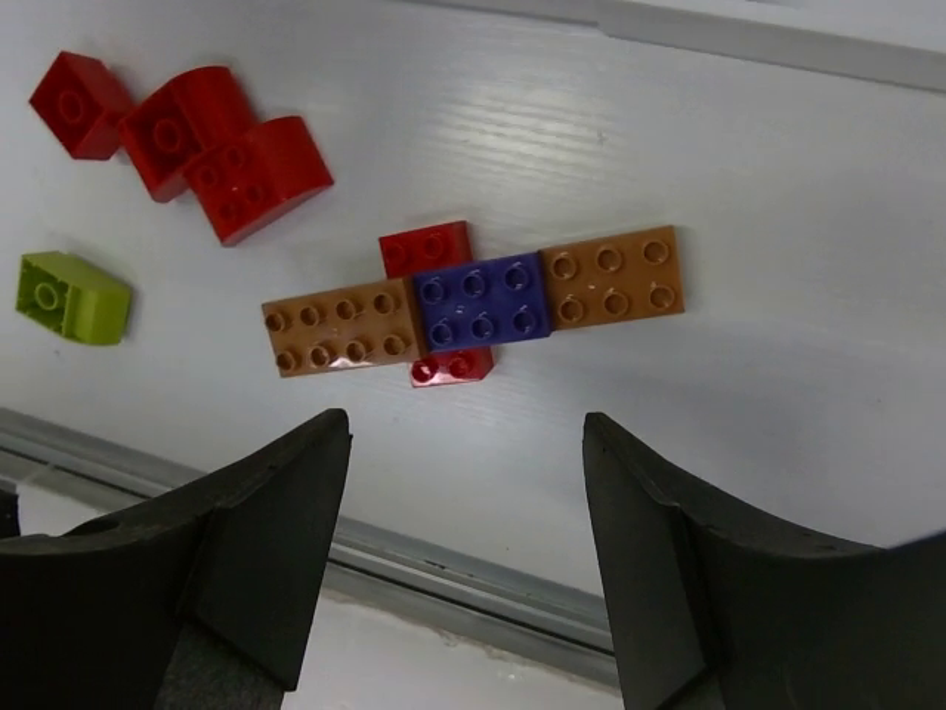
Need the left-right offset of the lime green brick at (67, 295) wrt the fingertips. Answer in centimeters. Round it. left by 20 centimeters
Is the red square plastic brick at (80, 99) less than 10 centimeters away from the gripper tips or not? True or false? false
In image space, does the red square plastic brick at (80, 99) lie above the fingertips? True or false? true
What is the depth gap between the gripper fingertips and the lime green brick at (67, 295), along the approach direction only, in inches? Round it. 5 inches
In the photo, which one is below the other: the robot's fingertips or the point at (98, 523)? the point at (98, 523)
